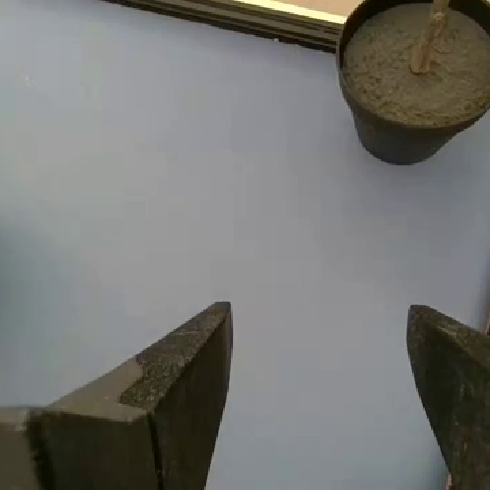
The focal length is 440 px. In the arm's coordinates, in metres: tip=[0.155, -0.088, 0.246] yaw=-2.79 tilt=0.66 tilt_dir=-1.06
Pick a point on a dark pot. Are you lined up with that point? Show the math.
Dark pot: pixel (426, 74)
Where the gripper would land if lowered straight down: (333, 360)
Offset right in the picture ≈ 0.073 m
Offset up in the picture ≈ 0.196 m
Picture right, in the arm's axes = (cos(yaw), sin(yaw)) = (cos(-2.79), sin(-2.79)) = (-0.939, -0.344)
Picture up, in the arm's axes = (-sin(yaw), cos(yaw)) = (0.344, -0.939)
Move = offset right · picture right + offset up · picture up = 0.073 · (-0.939, -0.344) + 0.196 · (0.344, -0.939) = (-0.001, -0.209) m
Goal = tip + move = (0.155, -0.088) + (-0.001, -0.209) = (0.154, -0.297) m
Distance to move = √((-0.001)² + (-0.209)²) = 0.209 m
Lined up (within 0.02 m)? 0.209 ≥ 0.02, so no
